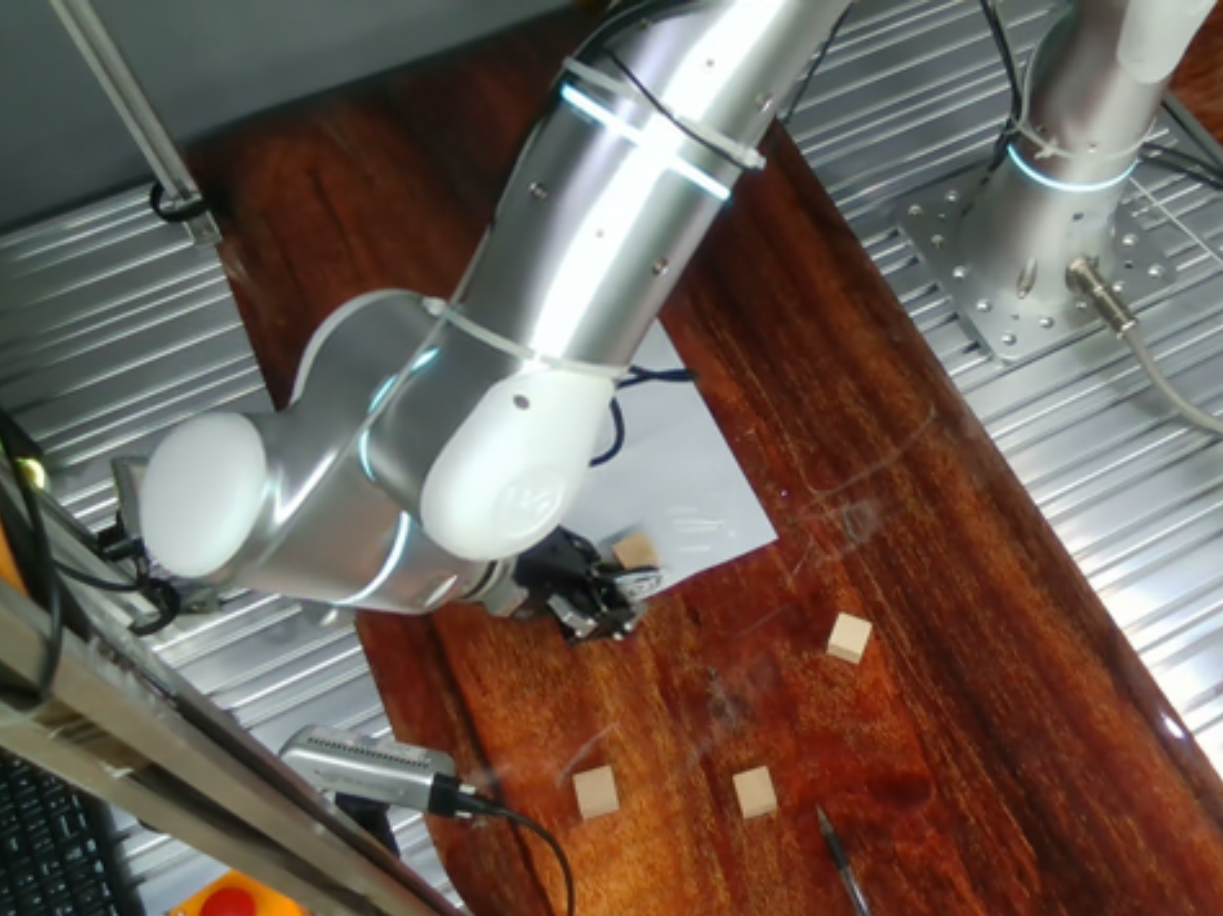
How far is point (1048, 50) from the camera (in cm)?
99.7
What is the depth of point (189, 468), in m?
0.62
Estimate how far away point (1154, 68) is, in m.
0.96
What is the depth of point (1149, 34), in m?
0.91
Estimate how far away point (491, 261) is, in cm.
61.9
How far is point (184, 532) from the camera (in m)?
0.63
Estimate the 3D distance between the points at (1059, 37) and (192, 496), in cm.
74.5
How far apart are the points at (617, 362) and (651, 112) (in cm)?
13.1
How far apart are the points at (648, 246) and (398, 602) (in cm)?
32.2
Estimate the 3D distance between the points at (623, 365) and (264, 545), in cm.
22.7
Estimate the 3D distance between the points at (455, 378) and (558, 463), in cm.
6.9
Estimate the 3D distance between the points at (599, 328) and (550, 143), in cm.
9.7
